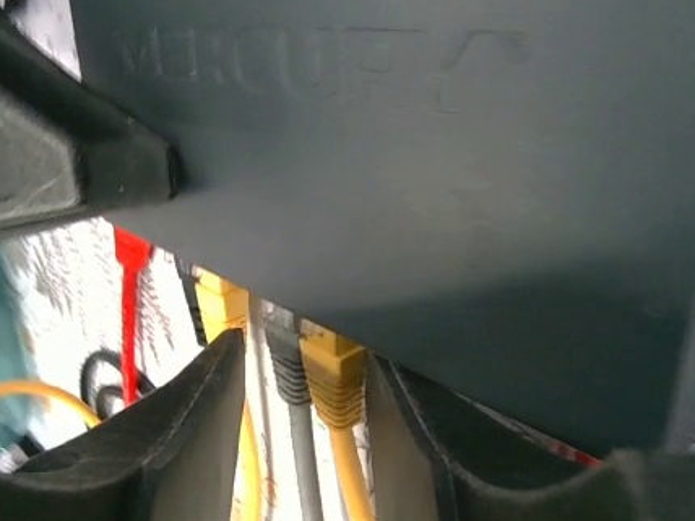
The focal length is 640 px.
In this image, is pixel [293, 374] over 30 cm away from the camera?
No
From this vantage point, how far off is pixel [541, 442]? Tell me briefly.
The camera is 10.1 cm from pixel [541, 442].
distance from camera to pixel [275, 8]? Tell me briefly.
I'd say 10.8 cm.
Which of pixel [247, 205] or pixel [593, 296] is the shorter distance from the camera? Tell me briefly.
Pretty sure it's pixel [593, 296].
depth of pixel [557, 304]
Tell me briefly.
That's 8.6 cm.
Not the pixel distance, the real one: how far is pixel [293, 374] from pixel [541, 442]? Tell me briefly.
roughly 6.8 cm
